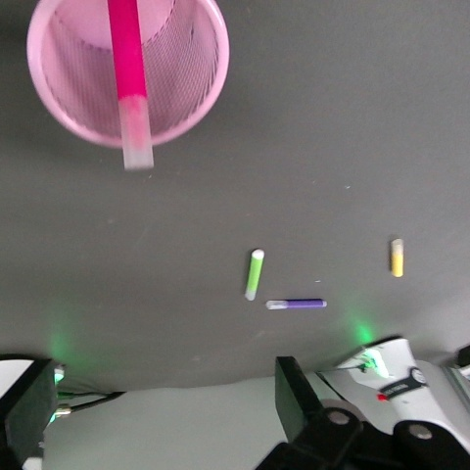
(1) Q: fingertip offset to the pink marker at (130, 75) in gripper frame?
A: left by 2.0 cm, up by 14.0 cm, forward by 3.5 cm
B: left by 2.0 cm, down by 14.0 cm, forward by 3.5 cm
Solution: A: left by 2.0 cm, up by 14.0 cm, forward by 3.5 cm
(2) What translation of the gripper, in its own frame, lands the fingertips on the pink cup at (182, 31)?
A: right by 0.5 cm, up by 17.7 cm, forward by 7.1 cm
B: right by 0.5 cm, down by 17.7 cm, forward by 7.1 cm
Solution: A: right by 0.5 cm, up by 17.7 cm, forward by 7.1 cm
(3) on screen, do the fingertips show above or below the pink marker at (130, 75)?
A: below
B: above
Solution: A: below
